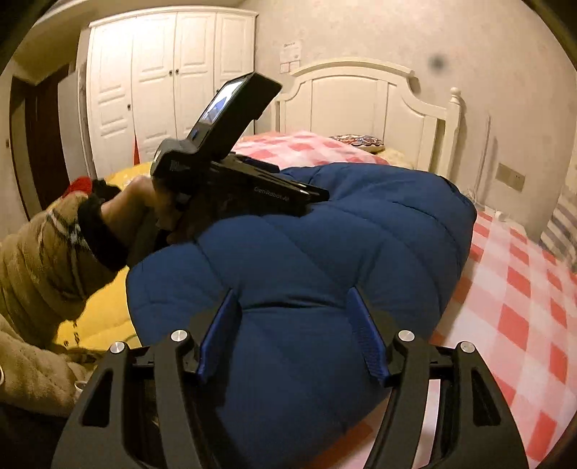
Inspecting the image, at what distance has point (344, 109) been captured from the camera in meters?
1.22

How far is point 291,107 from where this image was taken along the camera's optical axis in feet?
5.06

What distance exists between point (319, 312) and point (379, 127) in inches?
51.14

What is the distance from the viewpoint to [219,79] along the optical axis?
160.6 centimetres

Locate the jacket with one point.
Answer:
(325,260)

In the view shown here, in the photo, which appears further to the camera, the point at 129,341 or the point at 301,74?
the point at 301,74

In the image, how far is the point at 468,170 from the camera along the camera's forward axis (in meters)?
0.82

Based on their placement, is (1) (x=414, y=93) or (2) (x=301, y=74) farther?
(2) (x=301, y=74)

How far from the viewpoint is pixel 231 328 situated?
9.9 cm

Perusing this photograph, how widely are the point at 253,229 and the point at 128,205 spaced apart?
13.3 cm

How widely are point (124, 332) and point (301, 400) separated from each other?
40.3 cm

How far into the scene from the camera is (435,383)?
141 millimetres

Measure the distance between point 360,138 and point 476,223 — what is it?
844 millimetres

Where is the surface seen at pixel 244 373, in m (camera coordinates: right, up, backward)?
(-0.020, -0.058, -0.080)

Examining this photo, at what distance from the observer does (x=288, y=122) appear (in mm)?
1643

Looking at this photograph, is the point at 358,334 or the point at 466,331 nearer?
the point at 358,334

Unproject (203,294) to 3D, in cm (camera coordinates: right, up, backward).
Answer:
(-5.1, -3.3, -11.8)

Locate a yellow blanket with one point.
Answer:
(94, 318)

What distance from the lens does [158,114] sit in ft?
4.69
